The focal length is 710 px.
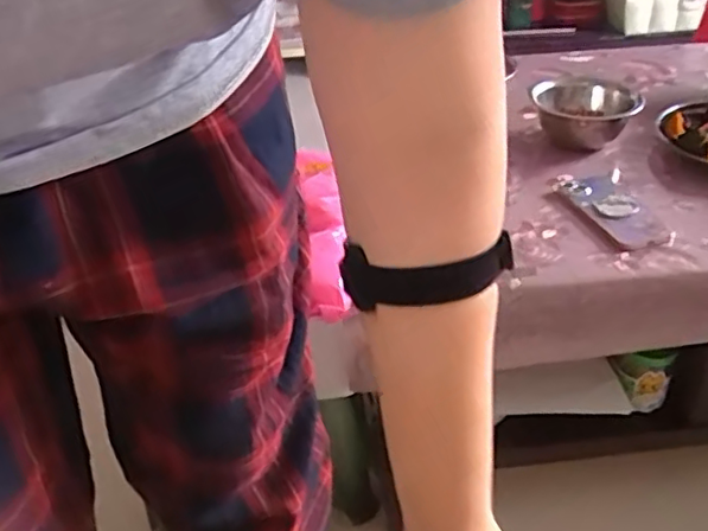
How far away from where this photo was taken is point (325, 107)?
12.95 inches

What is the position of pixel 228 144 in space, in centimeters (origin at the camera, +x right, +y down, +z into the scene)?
(-7.8, -7.6, 44.8)

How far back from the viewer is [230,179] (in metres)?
0.45

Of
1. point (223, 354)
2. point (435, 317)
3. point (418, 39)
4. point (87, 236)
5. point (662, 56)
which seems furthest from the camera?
point (662, 56)

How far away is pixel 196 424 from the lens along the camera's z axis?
53.2 cm

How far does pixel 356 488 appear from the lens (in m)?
1.14

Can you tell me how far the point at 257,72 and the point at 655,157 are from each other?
2.662 ft

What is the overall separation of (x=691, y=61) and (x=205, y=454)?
1198 mm

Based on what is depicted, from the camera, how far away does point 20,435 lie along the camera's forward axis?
20.02 inches

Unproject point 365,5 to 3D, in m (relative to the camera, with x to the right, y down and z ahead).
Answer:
(0.004, -0.094, 0.257)

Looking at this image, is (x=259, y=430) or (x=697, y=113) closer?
(x=259, y=430)

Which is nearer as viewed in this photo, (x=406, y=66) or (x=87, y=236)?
(x=406, y=66)

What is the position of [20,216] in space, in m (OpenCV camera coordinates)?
(-0.194, -0.029, 0.423)

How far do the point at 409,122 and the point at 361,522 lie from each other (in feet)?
3.15

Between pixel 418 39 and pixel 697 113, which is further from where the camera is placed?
pixel 697 113

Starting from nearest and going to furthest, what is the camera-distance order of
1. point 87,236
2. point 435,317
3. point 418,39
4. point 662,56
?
point 418,39 < point 435,317 < point 87,236 < point 662,56

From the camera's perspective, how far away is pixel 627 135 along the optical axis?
3.947ft

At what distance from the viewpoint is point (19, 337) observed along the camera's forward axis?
1.654 feet

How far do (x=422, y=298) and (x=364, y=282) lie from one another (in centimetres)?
3.1

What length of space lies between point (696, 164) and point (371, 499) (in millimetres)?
713

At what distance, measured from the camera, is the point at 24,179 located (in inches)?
15.77

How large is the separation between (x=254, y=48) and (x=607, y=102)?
80.4cm

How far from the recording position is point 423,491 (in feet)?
1.26
